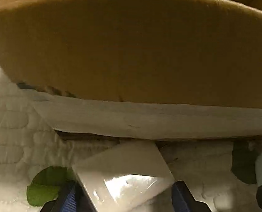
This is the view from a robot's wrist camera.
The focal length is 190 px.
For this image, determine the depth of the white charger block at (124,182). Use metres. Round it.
About 0.10 metres from the camera.
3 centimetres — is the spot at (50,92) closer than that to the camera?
no
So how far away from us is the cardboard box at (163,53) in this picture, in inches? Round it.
Depth: 2 inches.
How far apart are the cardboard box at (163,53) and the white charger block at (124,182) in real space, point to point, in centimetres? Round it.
Looks like 7 centimetres.
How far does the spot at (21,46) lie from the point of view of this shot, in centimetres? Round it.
Approximately 5 centimetres.
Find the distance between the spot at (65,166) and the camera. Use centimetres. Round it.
Its depth is about 11 centimetres.
